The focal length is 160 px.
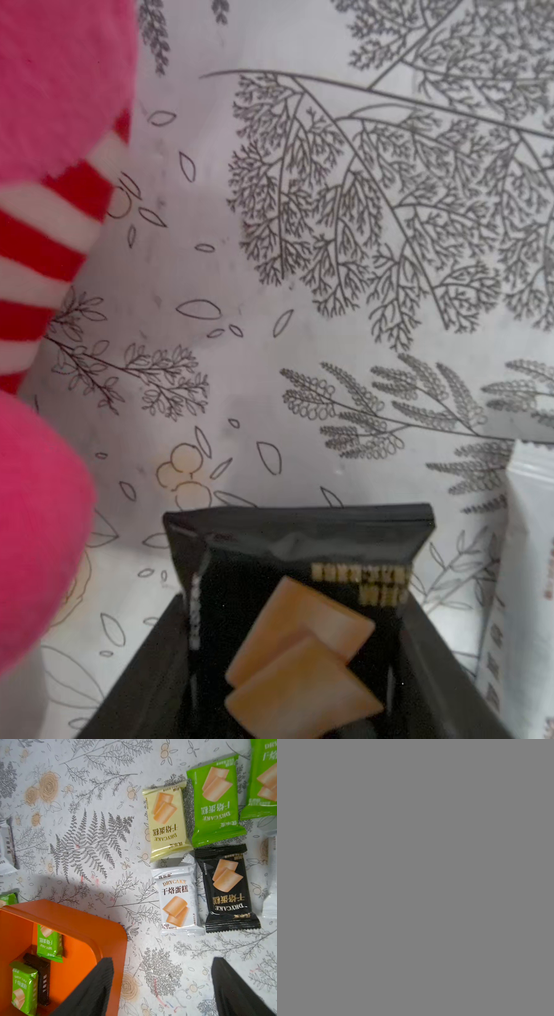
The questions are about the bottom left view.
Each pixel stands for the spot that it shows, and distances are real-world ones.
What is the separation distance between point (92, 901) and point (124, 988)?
127 millimetres

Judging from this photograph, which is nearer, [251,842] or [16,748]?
[251,842]

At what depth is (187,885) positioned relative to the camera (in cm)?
17.0

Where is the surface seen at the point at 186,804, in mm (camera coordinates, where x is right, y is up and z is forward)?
(58, 81, 179)

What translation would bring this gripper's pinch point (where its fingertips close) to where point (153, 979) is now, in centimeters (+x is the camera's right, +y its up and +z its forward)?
(0.6, -7.8, 11.7)

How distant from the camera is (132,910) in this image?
22.0 centimetres

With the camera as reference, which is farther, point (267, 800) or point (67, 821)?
point (67, 821)

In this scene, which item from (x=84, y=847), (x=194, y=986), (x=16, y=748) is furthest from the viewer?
(x=16, y=748)

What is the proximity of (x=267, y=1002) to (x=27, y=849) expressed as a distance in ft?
1.334

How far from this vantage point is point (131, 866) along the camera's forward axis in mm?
217

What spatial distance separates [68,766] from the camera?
0.256 meters

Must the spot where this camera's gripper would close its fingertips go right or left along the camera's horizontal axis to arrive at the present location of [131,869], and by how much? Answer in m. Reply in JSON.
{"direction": "left", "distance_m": 0.024}

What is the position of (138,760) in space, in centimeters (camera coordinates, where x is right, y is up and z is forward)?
(0.1, 14.2, 20.5)

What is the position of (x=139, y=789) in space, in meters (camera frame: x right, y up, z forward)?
(0.003, 0.107, 0.206)

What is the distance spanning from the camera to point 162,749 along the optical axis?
0.190 metres

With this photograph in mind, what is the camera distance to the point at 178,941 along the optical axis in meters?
0.192

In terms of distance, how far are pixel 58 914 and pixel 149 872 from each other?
13.9 centimetres

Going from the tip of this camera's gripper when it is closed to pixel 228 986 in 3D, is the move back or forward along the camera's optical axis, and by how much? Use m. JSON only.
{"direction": "back", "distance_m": 0.025}

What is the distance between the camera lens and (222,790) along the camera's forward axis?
14.8 centimetres

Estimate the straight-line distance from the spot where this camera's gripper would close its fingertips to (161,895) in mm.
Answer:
94

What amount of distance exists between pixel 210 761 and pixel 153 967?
247mm

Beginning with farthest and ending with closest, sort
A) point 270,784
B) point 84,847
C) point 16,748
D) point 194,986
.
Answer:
point 16,748 > point 84,847 > point 194,986 > point 270,784

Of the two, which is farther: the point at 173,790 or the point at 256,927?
the point at 173,790

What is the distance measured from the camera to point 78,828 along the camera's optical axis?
25.4 centimetres

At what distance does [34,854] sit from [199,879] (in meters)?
0.280

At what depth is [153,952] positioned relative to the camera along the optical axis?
8.22 inches

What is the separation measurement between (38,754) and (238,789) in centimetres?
31.3
